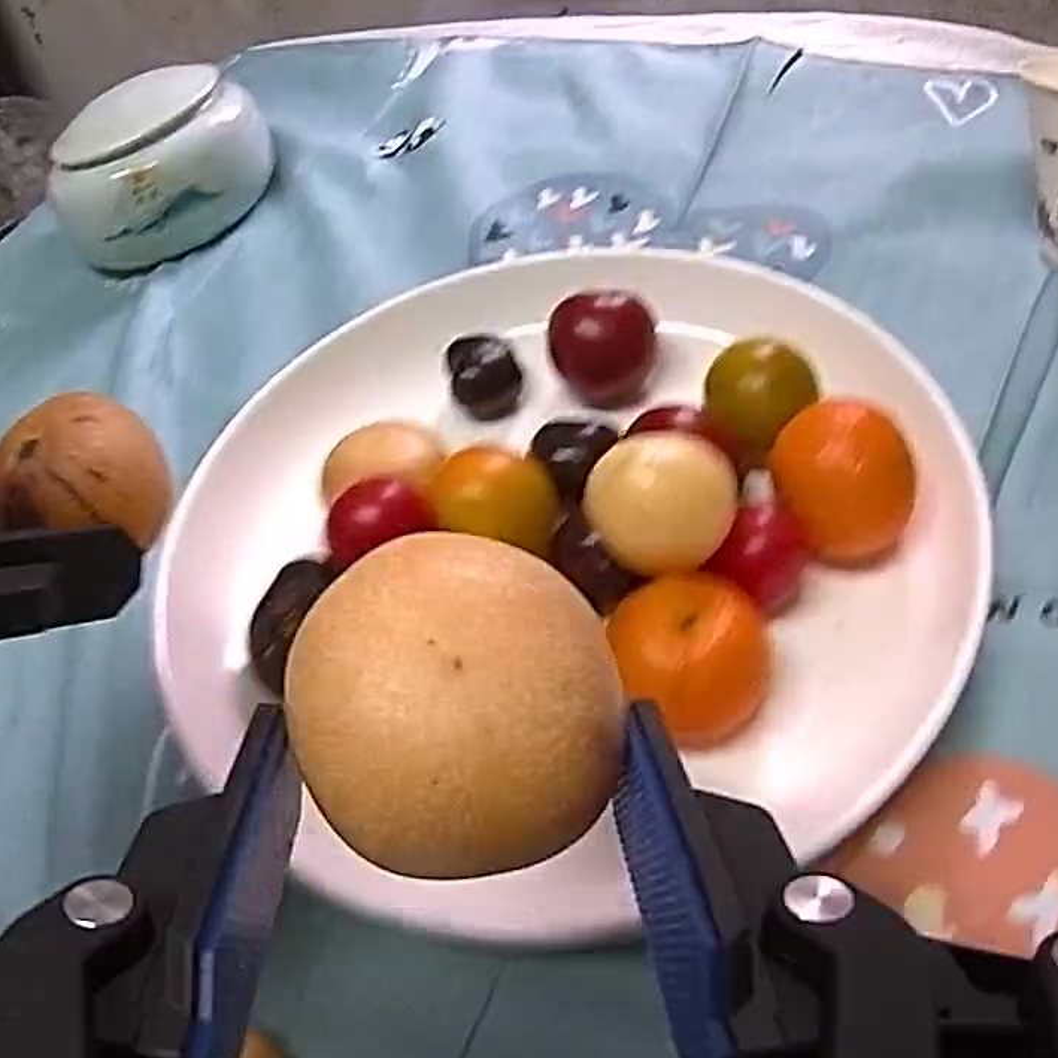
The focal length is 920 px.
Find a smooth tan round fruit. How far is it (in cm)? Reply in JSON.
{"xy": [454, 696], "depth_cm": 10.0}
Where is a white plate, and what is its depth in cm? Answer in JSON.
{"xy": [876, 649], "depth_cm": 23.5}
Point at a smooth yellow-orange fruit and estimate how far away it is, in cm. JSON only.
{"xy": [81, 460], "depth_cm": 16.4}
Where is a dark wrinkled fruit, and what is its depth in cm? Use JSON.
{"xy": [487, 379], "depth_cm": 32.7}
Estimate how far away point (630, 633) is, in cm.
22.8
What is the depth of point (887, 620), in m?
0.240
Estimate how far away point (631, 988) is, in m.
0.199
